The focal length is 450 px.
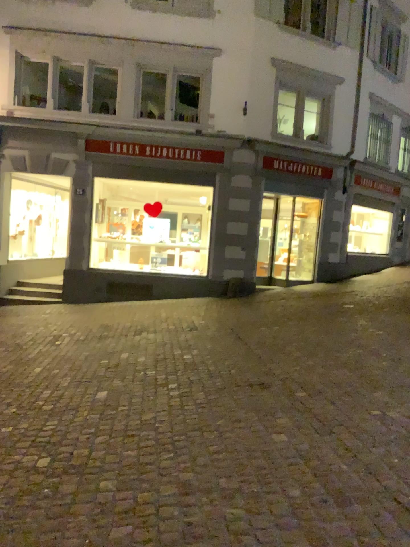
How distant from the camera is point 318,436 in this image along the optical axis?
294 cm

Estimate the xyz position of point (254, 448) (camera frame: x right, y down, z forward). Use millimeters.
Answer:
(309, 1120, 2812)

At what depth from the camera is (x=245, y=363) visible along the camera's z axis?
4.77 meters

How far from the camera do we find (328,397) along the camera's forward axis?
3.65m

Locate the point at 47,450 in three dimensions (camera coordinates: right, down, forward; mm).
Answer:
(-1005, 1172, 2908)

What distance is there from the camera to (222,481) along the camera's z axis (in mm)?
2447

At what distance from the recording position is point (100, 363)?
190 inches

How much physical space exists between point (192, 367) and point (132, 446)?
5.85 ft

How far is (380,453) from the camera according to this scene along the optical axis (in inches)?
105

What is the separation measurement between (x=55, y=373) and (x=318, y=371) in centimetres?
257

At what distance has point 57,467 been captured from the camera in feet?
8.79

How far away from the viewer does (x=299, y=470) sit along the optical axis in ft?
8.26

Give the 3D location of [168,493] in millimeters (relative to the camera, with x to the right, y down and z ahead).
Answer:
(-183, 1164, 2344)

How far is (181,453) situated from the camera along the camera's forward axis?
2.80 m

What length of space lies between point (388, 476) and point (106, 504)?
4.84 ft
